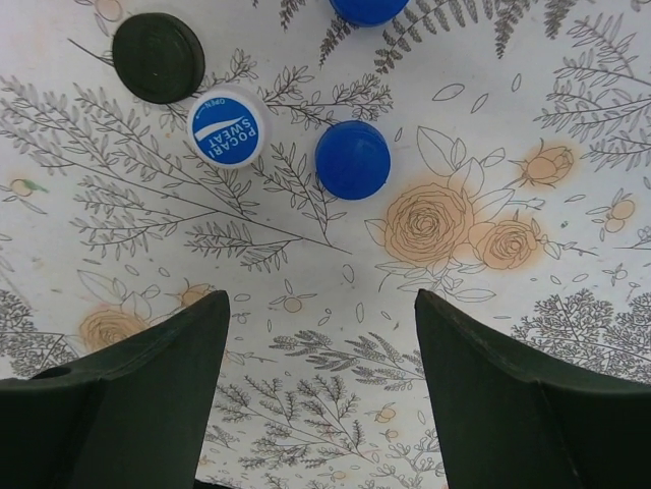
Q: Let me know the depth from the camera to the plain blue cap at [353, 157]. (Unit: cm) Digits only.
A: 15.4
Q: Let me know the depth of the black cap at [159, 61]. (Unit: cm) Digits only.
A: 13.8
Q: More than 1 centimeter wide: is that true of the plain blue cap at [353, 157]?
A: Yes.
